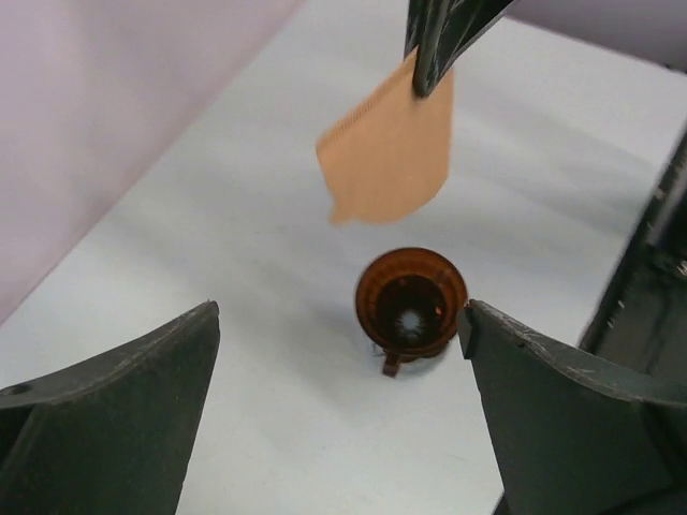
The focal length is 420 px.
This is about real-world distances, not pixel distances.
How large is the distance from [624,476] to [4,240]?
2.419 feet

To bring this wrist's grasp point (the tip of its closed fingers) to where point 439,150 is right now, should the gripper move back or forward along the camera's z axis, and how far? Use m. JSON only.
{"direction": "forward", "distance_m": 0.096}

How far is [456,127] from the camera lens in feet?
2.203

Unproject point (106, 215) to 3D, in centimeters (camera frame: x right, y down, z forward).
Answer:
(-39.7, -7.5, 68.7)

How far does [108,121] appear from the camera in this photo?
623 mm

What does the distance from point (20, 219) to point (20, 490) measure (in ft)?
2.206

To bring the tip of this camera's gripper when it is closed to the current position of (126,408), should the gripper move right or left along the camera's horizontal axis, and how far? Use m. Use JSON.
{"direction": "left", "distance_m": 0.044}

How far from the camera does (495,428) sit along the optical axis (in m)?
0.121

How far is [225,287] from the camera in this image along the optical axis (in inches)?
24.04

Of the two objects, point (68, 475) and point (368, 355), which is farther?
point (368, 355)

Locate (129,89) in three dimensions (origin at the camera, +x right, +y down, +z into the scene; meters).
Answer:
(-0.328, -0.258, 0.626)

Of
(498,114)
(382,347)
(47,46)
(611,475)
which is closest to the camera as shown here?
(611,475)

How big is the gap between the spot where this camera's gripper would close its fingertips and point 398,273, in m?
0.288

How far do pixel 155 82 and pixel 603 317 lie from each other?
734mm

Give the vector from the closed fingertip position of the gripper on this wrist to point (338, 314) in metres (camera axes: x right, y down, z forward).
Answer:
(-0.010, 0.056, 0.424)

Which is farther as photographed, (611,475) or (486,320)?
(486,320)

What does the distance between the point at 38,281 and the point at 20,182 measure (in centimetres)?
17.0

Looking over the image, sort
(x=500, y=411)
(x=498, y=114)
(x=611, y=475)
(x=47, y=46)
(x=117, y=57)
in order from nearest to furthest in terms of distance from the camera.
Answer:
(x=611, y=475) → (x=500, y=411) → (x=47, y=46) → (x=117, y=57) → (x=498, y=114)

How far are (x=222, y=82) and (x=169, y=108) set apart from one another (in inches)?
4.78

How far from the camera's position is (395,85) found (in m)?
0.190

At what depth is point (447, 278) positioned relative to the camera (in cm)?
41.0

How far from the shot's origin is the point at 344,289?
1.927 feet

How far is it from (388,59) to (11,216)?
63.8 cm

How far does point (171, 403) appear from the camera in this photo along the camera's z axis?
0.353ft

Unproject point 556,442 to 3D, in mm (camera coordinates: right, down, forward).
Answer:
(44, 38, 86)

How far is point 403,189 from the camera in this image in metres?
0.233

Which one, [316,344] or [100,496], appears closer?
[100,496]
